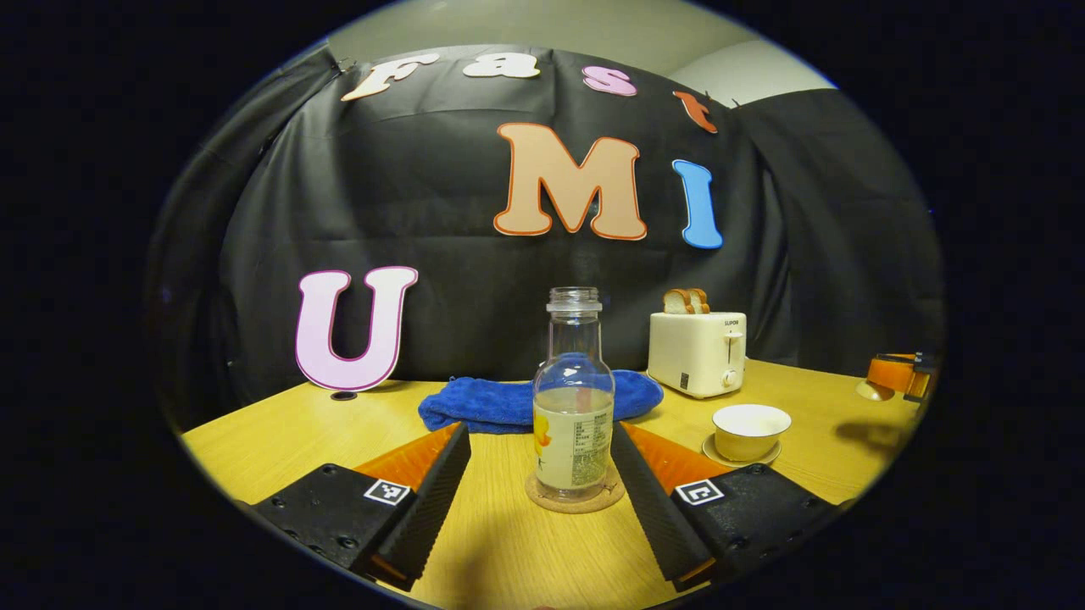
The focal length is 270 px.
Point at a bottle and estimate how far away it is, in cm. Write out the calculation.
Position in the image: (574, 378)
Endpoints: (533, 394), (614, 394)
Size in pixels = 614 − 533 = 81 px
Real size ≈ 5.4 cm
Distance from the camera = focal length × real size / size in pixels = 270 × 5.4 / 81 = 18.0 cm
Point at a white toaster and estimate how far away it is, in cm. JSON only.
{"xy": [695, 340], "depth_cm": 38.7}
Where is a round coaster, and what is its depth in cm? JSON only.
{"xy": [608, 496], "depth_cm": 16.7}
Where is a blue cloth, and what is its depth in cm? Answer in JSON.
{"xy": [484, 403], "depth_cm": 34.4}
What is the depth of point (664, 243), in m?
0.586
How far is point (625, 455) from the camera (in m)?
0.112
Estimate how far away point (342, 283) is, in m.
0.450
